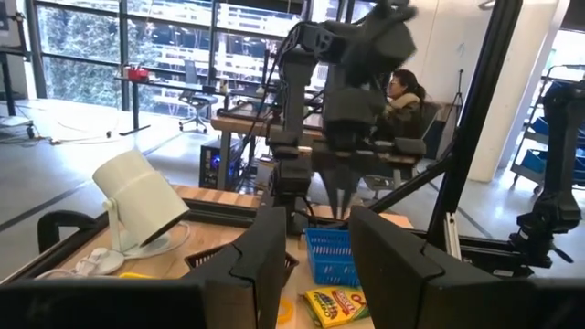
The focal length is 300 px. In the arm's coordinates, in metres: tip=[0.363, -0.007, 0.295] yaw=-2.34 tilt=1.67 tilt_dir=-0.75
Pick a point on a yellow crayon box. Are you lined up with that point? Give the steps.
Yellow crayon box: pixel (335, 302)
Spot straight below the gripper: below the picture
Offset right in the picture ~ 0.093 m
Offset up in the picture ~ 0.311 m
Picture right, in the arm's axes = (cos(yaw), sin(yaw)) = (cos(-2.34), sin(-2.34)) = (-0.696, -0.718)
Picture up, in the arm's axes = (-sin(yaw), cos(yaw)) = (0.718, -0.696)
Move = offset right * picture right + offset up * picture up = 0.093 * (-0.696, -0.718) + 0.311 * (0.718, -0.696) = (0.159, -0.283) m
Target = tip + move = (0.363, -0.007) + (0.159, -0.283) = (0.522, -0.290) m
Distance to move = sqrt(0.159**2 + (-0.283)**2) = 0.325 m
Lined up (within 0.02 m)? 0.325 >= 0.02, so no
